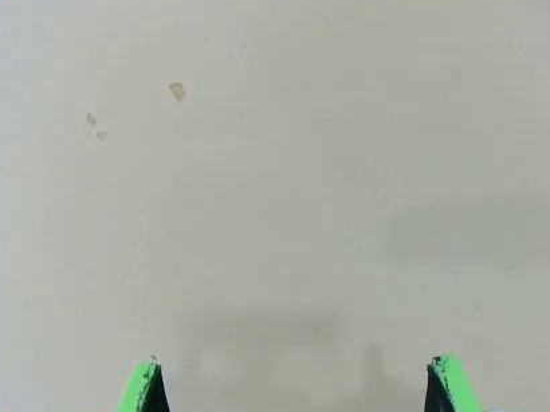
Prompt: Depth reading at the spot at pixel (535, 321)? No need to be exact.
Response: About 0.23 m.

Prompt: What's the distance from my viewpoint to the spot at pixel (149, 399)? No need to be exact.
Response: About 0.12 m.

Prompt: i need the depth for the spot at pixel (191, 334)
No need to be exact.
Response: About 0.26 m.

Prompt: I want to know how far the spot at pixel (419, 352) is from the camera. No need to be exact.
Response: About 0.23 m.

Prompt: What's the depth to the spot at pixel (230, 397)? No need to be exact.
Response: About 0.25 m.

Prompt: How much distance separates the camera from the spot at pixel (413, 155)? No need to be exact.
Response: About 0.25 m.

